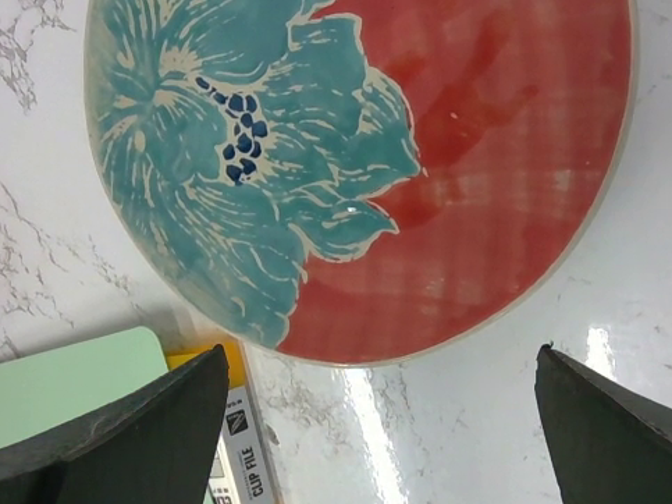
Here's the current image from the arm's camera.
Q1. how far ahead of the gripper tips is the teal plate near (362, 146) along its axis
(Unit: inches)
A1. about 4.0 in

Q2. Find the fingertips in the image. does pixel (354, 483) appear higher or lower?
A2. lower

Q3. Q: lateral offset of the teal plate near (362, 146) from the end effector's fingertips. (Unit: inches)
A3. 0.3 in to the left

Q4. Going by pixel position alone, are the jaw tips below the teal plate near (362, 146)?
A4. yes

